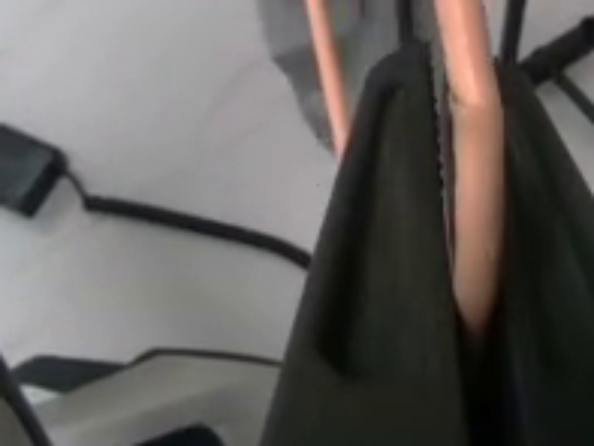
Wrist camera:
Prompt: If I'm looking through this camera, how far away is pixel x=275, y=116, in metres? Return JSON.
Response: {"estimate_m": 1.37}

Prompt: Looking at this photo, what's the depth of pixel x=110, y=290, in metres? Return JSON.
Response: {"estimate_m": 1.28}

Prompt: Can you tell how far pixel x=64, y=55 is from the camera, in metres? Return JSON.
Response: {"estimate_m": 1.43}

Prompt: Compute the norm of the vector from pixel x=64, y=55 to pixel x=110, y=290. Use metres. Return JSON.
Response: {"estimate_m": 0.37}

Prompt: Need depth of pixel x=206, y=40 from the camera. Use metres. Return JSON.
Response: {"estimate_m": 1.43}

